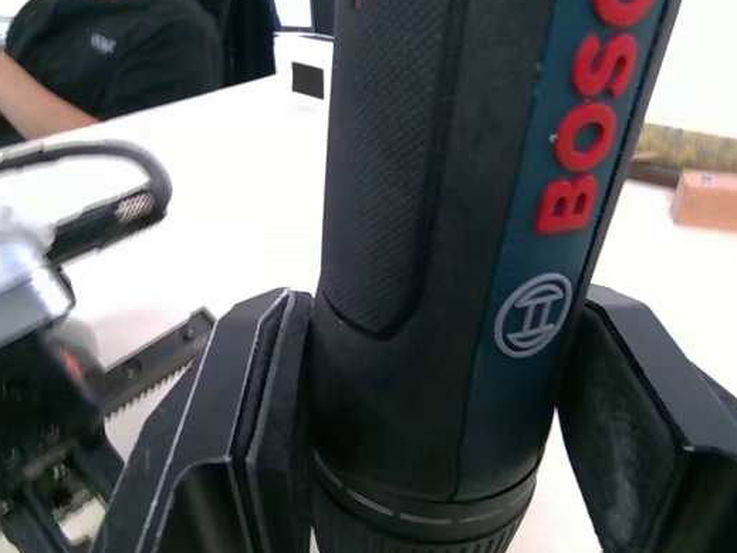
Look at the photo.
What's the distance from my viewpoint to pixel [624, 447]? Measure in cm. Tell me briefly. Approximately 6.6 cm.
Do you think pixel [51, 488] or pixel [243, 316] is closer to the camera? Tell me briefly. Pixel [243, 316], I think.
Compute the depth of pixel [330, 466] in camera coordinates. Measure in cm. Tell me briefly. 8.1 cm, roughly.
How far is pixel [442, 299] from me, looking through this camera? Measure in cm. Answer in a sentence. It's roughly 6.2 cm from the lens.
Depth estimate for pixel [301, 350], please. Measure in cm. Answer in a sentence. Pixel [301, 350] sits about 7.4 cm away.
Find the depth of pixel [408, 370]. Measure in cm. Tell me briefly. Approximately 6.7 cm.
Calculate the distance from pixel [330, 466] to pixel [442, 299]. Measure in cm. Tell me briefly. roughly 3.5 cm
